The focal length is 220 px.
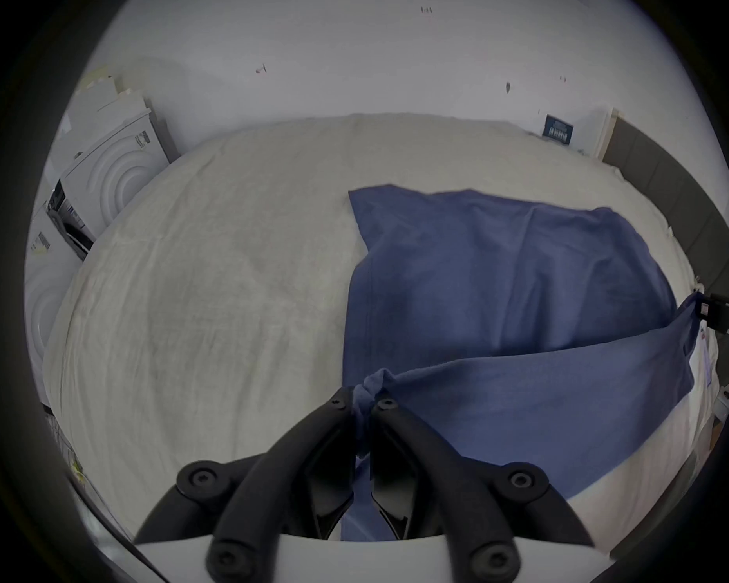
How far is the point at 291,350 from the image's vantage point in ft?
0.533

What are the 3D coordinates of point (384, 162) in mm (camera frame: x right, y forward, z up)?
(32, 326, 213)

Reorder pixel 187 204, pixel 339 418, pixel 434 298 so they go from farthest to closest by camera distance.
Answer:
1. pixel 187 204
2. pixel 434 298
3. pixel 339 418

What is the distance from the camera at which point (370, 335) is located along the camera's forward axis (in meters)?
0.162

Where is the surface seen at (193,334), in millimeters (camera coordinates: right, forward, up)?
(-166, 172, -42)

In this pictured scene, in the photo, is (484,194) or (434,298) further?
(484,194)

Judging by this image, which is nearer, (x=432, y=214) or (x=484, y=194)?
(x=432, y=214)

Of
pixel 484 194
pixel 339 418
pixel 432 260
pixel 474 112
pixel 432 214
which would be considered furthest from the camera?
pixel 474 112

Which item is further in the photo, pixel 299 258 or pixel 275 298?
pixel 299 258

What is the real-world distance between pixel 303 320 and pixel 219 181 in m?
0.396

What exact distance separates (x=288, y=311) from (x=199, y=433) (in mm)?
134

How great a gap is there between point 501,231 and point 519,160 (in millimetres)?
320

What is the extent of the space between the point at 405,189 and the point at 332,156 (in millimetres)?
180

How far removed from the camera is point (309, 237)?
229mm

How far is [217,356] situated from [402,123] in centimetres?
65.9

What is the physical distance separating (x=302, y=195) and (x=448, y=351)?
0.260 metres

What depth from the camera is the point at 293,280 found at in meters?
0.199

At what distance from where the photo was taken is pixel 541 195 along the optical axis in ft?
0.899

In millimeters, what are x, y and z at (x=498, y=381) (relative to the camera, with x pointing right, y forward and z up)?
(99, 135, -66)

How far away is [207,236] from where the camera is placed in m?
0.251

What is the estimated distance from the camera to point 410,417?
76 mm

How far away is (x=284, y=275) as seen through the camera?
203 mm

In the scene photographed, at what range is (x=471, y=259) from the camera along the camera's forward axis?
19.7 centimetres
